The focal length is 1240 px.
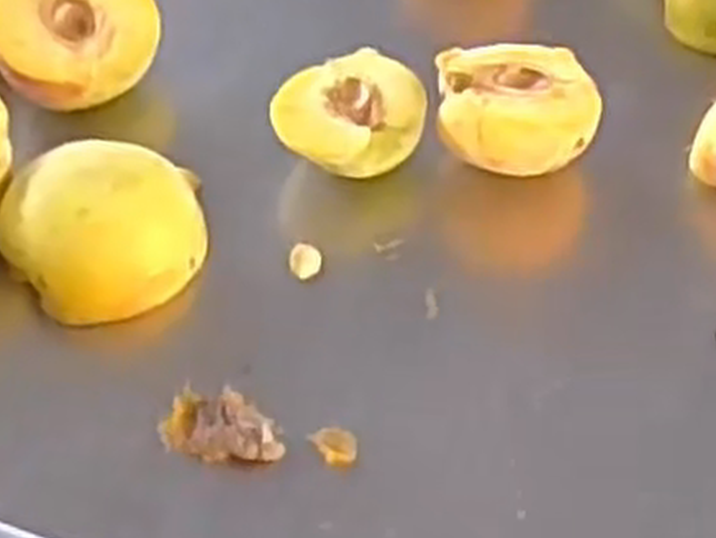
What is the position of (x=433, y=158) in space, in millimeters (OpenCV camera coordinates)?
(31, -45, 505)

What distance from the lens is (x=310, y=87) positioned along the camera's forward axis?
0.49 m

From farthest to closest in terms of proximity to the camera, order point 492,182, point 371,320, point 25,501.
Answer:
1. point 492,182
2. point 371,320
3. point 25,501

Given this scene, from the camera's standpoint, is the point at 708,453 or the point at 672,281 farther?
the point at 672,281

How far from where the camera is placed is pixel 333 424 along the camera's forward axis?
0.41 meters

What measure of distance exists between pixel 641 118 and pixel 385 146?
117 millimetres

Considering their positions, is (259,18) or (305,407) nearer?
(305,407)

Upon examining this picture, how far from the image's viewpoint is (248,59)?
1.782 feet

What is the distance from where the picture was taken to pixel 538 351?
43.2 centimetres

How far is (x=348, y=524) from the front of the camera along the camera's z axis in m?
0.39

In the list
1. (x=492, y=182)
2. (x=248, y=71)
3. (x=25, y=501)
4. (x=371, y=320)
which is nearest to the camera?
(x=25, y=501)

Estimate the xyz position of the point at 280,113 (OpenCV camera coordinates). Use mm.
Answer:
(-29, -59, 479)

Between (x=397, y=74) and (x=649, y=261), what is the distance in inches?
4.87

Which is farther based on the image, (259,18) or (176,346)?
(259,18)

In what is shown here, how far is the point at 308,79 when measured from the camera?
490 mm

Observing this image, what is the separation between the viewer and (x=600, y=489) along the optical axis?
0.39 m

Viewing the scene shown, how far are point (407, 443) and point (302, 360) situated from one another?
0.05m

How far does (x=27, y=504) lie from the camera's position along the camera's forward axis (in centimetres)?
39.3

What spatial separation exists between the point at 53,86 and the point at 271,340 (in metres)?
0.14

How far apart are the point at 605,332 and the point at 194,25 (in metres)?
0.23

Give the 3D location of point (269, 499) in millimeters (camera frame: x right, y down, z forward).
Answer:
(-27, 72, 397)

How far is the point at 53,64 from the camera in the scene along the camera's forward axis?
0.50m

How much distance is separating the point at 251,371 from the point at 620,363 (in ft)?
0.42
